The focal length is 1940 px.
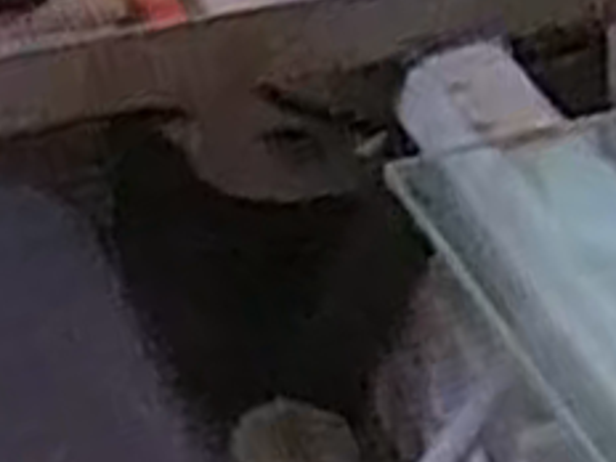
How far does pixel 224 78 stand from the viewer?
5.350 ft

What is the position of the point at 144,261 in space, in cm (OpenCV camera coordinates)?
(-14.4, 2.7, 171.3)

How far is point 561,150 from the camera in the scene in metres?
0.94

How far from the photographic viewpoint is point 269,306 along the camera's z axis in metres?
1.70

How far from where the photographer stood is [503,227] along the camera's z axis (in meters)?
0.95

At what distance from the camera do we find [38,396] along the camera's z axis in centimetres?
78.6

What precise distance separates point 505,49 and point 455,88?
3.7 centimetres

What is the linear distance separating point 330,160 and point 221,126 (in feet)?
0.32

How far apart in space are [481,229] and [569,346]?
3.30 inches

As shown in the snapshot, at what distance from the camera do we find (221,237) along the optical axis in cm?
169.9

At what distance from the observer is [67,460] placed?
0.77 meters

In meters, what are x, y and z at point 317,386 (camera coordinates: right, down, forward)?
(0.008, 0.136, 1.699)

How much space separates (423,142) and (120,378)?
0.29 m

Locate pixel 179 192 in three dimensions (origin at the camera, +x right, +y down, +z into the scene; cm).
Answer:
(-11.3, -3.4, 170.1)

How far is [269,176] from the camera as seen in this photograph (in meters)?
1.66

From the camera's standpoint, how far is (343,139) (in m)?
1.61
